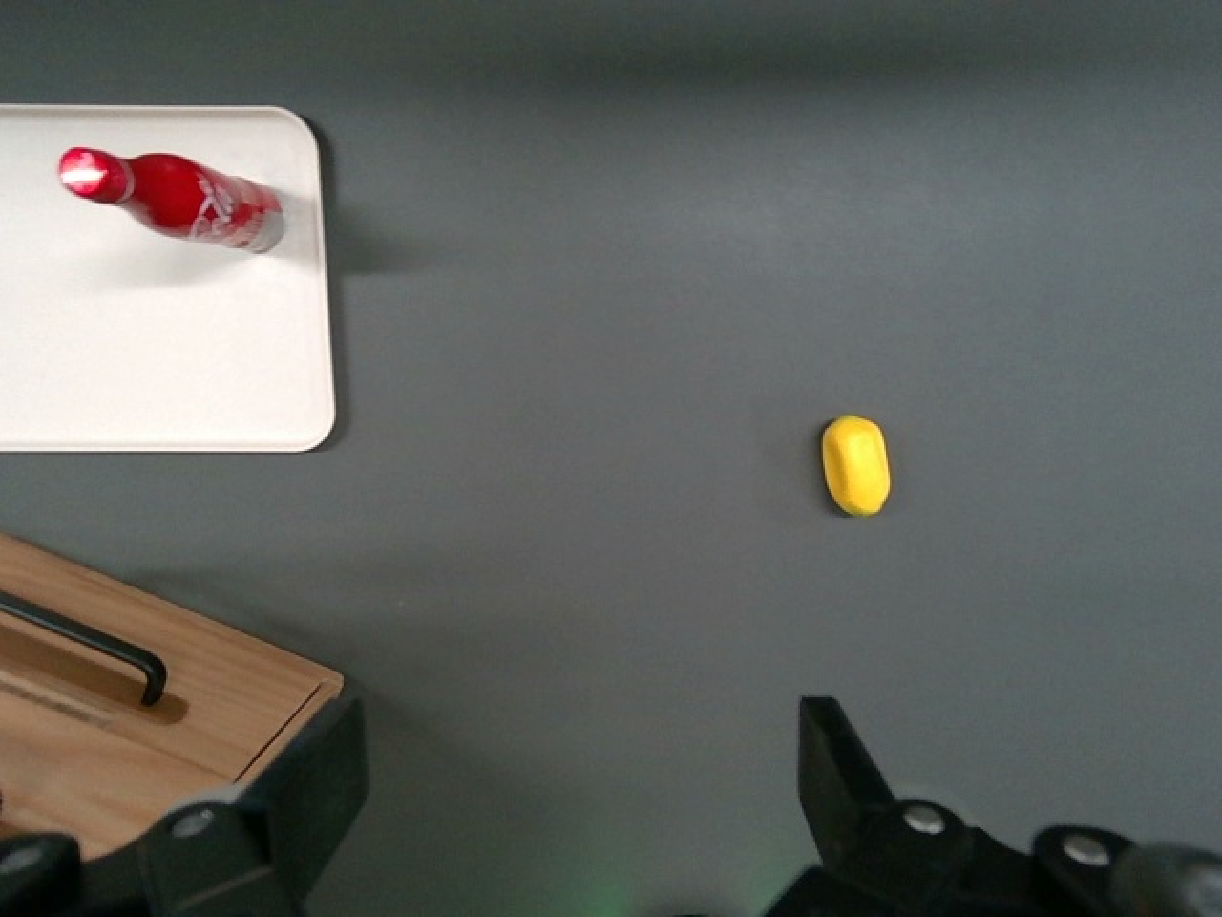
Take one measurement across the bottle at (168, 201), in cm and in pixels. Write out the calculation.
Real size ≈ 4.9 cm
Edges: (158, 232), (184, 158)
Size in the image = √((184 − 158)² + (232 − 158)²) = 78 px
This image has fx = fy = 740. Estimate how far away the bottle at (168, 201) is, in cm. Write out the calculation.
Distance = focal length × real size / size in the image = 740 × 4.9 / 78 = 46.5 cm
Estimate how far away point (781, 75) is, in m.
0.560
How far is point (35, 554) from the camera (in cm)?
60.6
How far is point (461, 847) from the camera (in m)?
0.673
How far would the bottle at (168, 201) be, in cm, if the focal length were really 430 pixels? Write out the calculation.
Distance = focal length × real size / size in the image = 430 × 4.9 / 78 = 27.0 cm
